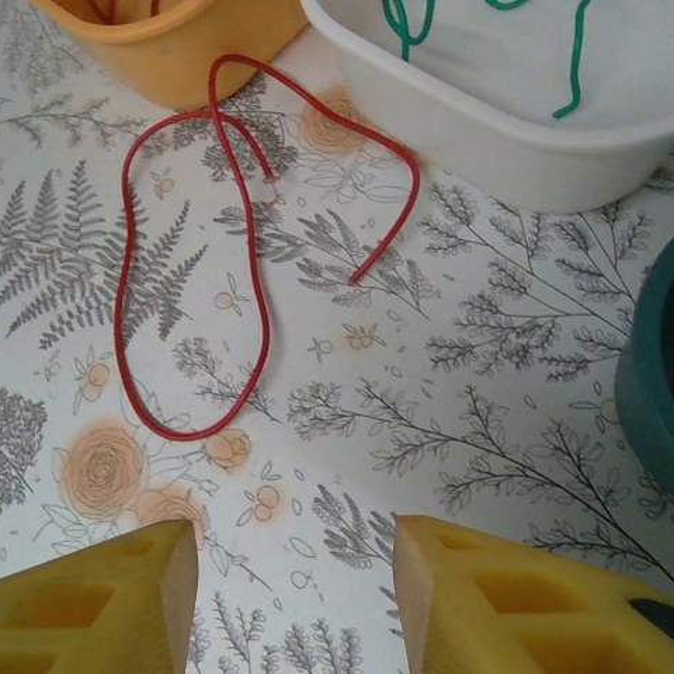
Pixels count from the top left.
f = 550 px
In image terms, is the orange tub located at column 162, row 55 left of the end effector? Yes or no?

yes

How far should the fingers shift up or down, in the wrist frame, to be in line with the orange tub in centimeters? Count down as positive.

-8.2

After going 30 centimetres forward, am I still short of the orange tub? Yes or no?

no

